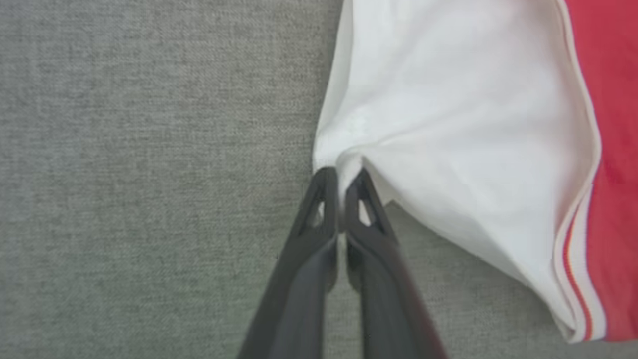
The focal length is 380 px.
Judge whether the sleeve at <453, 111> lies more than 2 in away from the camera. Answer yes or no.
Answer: yes
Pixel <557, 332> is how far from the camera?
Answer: 6.0 in
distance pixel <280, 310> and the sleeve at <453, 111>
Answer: 4.0 in
